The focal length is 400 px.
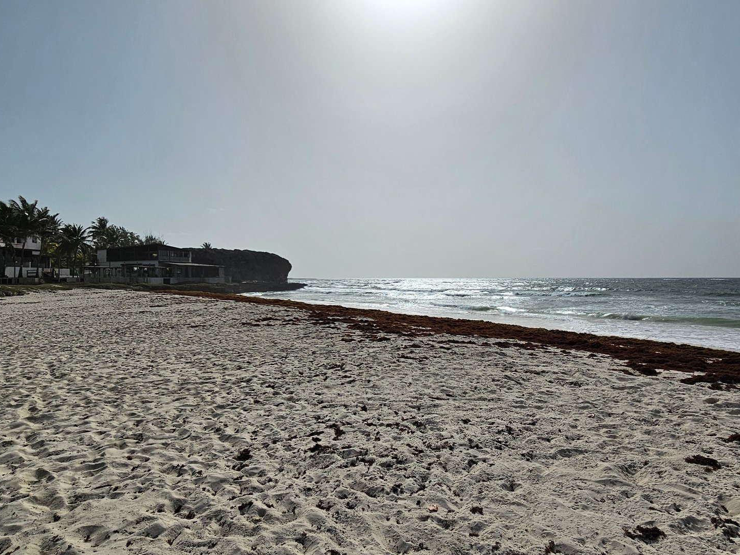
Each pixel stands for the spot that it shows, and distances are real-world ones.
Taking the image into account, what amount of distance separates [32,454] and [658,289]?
262 feet

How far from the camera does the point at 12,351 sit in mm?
9971

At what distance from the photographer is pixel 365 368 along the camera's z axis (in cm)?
875

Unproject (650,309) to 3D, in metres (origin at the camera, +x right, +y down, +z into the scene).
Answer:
(21.78, 2.49, 30.46)

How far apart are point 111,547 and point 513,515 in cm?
314

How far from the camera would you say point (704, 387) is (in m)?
7.62

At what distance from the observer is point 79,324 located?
49.8 ft

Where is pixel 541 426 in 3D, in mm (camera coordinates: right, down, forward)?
(2361, 2049, 5416)

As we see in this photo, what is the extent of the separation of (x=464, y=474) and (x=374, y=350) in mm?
6831

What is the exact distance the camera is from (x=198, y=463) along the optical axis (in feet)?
14.0

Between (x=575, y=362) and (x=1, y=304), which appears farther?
(x=1, y=304)

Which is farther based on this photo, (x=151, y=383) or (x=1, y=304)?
(x=1, y=304)

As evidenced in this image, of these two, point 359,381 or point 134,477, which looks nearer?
point 134,477

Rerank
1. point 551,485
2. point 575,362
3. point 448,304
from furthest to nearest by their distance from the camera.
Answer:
point 448,304 → point 575,362 → point 551,485

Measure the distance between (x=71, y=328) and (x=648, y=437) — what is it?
1639cm

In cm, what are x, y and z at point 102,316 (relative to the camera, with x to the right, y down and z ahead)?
(-1147, 171, 1756)

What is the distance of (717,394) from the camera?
23.2 ft

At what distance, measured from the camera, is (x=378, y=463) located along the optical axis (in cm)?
434

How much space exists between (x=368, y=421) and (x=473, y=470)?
1763 mm

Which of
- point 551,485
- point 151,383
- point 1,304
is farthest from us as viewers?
point 1,304

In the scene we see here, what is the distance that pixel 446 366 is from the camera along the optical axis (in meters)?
9.18

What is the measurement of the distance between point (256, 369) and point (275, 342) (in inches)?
135

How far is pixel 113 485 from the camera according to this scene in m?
3.81
